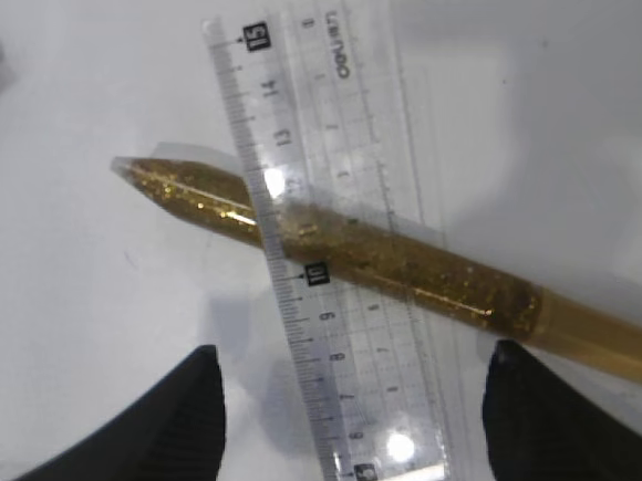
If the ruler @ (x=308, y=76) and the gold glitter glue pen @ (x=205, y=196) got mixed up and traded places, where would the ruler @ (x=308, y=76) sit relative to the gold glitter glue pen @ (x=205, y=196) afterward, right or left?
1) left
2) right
1
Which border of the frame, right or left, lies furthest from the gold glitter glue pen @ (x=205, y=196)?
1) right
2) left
1
